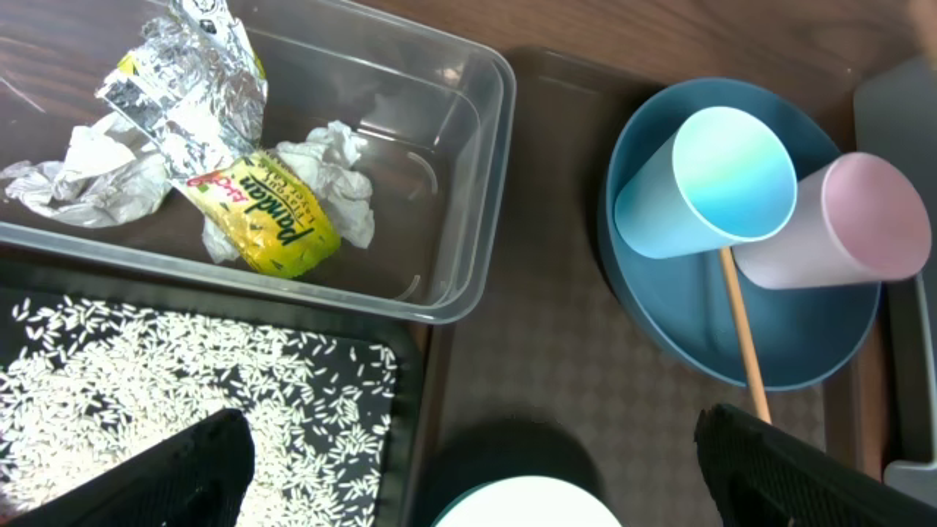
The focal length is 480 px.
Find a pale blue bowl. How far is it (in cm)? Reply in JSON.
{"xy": [811, 322], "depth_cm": 31.7}
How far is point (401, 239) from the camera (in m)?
0.288
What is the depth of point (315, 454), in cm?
25.1
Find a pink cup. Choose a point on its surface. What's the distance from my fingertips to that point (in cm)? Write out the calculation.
Where the fingertips would meet: pixel (467, 432), depth ≈ 9.5 cm
Pink cup: pixel (854, 239), depth ≈ 26.8 cm
Forward = object depth - fingertip depth = 26.8 - 9.5 = 17.3 cm
Right of the fingertips ≈ 21.9 cm
Down from the fingertips ≈ -4.8 cm
Straight-line distance = sqrt(forward^2 + right^2 + down^2) = sqrt(17.3^2 + 21.9^2 + (-4.8)^2) = 28.3 cm
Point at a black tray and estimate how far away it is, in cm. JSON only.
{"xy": [31, 277], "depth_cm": 23.7}
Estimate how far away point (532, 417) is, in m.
0.283
